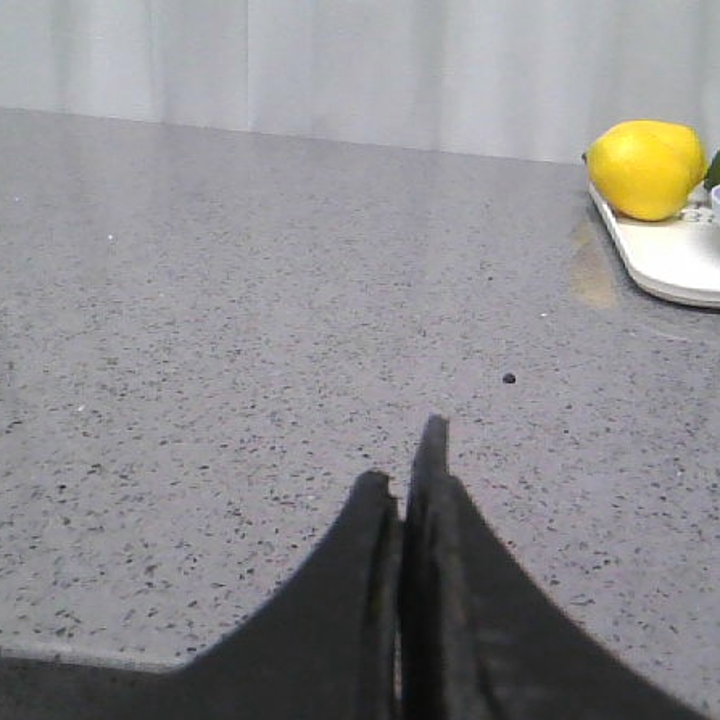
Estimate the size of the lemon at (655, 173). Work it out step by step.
Physical span ≈ 7.5 cm
Edge pixels: (619, 124), (680, 207)
Apparent span = √((680 − 619)² + (207 − 124)²) = 103 px
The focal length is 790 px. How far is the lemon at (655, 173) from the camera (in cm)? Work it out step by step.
Depth = focal length × physical span / apparent span = 790 × 7.5 / 103 = 57.5 cm
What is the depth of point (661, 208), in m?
0.559
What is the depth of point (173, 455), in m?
0.268
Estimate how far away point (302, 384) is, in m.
0.320
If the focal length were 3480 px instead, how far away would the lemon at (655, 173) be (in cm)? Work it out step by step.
Depth = focal length × physical span / apparent span = 3480 × 7.5 / 103 = 253.4 cm
